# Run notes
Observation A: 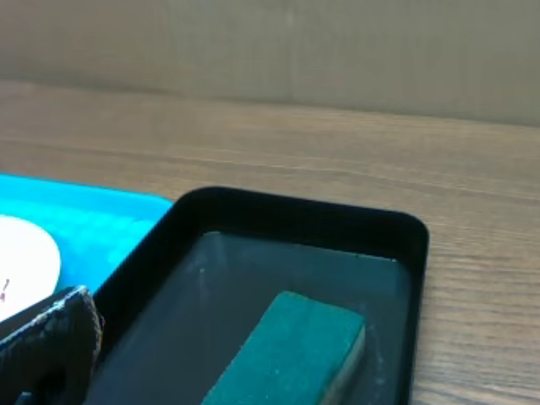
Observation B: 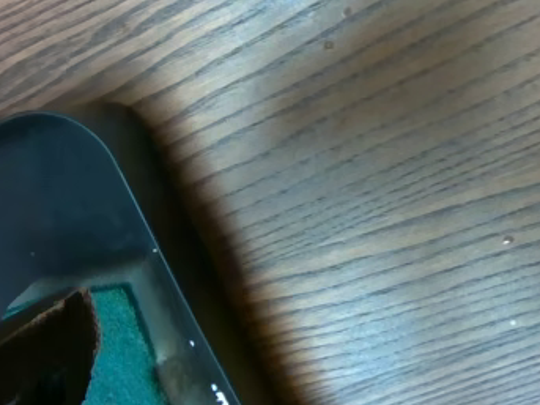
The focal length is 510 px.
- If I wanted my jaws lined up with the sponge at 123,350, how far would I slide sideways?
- About 85 millimetres left.
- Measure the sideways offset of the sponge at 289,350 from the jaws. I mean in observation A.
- Maybe 27 millimetres left.
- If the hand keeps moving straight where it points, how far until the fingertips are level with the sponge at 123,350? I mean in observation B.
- Around 73 millimetres to go.
